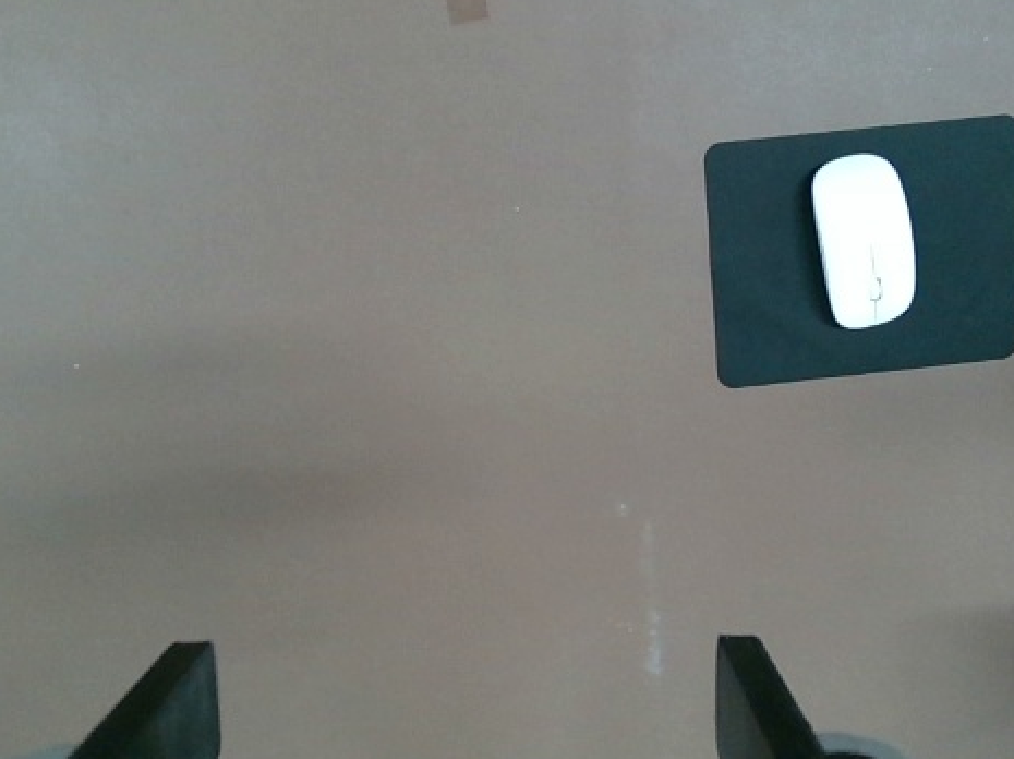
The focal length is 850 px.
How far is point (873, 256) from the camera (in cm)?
53.8
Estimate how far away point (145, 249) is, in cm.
54.2
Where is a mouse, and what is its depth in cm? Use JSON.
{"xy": [858, 193], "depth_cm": 53.5}
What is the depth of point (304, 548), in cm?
58.8
